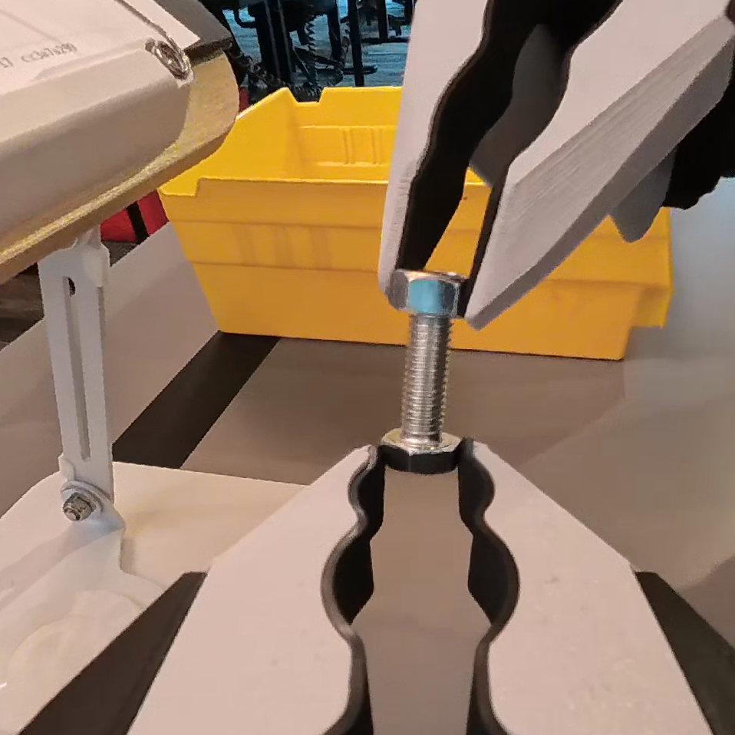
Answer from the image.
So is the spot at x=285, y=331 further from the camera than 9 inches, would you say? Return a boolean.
true

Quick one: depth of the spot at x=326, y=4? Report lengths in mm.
4359 millimeters from the camera.

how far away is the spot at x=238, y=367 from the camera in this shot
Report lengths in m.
0.411 meters or so.

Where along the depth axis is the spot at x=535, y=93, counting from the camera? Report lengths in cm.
Close to 16.9 centimeters.

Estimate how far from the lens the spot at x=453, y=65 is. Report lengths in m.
About 0.142 meters.

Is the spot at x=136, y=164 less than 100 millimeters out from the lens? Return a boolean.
false

